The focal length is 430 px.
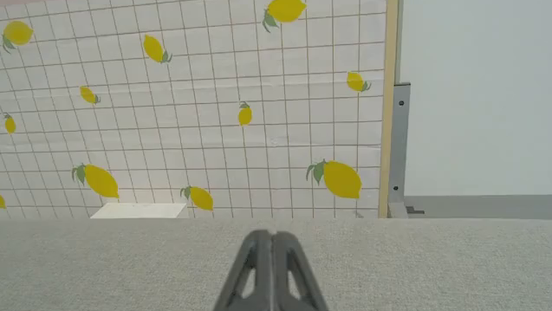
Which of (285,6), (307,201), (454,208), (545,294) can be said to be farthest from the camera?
(454,208)

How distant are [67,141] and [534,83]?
42.05 inches

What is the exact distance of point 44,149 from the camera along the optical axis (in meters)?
1.026

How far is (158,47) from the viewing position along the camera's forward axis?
90.1 centimetres

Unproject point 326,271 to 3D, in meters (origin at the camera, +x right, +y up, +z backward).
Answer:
(0.043, -0.097, -0.353)

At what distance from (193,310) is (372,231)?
0.195 m

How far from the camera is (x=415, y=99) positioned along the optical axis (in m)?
1.037

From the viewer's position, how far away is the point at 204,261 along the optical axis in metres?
0.378

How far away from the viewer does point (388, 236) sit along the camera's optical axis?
1.339 ft

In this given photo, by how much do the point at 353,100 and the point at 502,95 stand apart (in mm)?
378

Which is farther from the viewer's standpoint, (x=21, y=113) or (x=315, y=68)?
(x=21, y=113)

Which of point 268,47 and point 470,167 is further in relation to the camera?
point 470,167

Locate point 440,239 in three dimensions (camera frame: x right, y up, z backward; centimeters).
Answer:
(15.2, -7.8, -39.6)

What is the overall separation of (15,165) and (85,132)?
236 mm

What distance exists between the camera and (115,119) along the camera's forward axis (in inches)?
38.17

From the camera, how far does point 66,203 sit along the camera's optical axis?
3.526 ft

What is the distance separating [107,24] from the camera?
0.900 meters

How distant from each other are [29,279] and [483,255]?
1.302ft

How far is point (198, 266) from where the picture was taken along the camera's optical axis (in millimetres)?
373

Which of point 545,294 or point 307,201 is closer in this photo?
point 545,294

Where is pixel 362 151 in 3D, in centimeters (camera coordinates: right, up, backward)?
(18.1, 0.7, -90.6)

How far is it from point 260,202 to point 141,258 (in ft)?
1.964

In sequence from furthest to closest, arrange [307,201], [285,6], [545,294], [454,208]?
[454,208] > [307,201] > [285,6] > [545,294]
